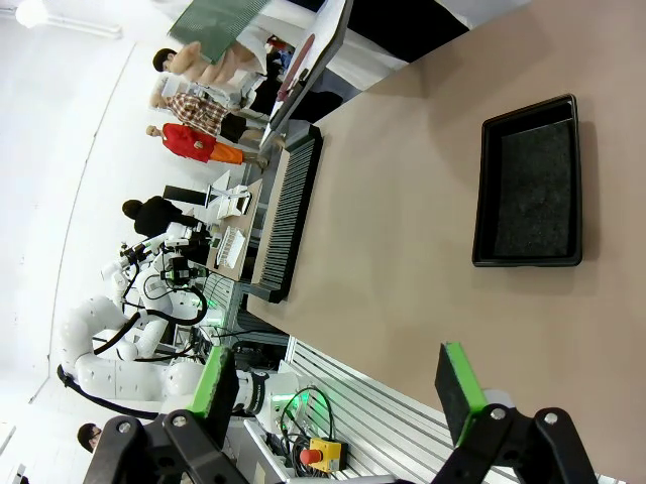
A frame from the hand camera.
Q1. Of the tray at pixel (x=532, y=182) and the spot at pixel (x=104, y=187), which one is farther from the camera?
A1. spot at pixel (x=104, y=187)

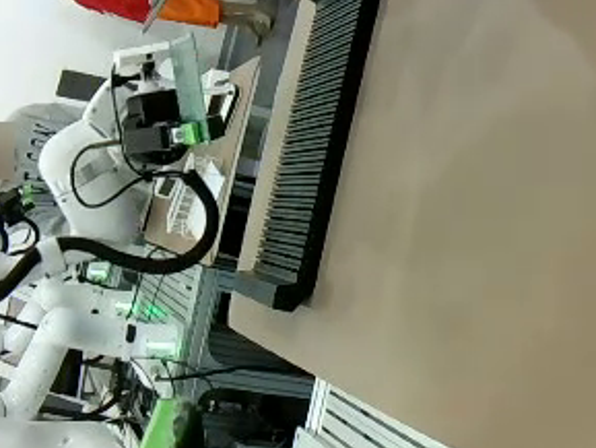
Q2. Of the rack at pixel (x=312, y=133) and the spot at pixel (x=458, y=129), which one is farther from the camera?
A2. rack at pixel (x=312, y=133)

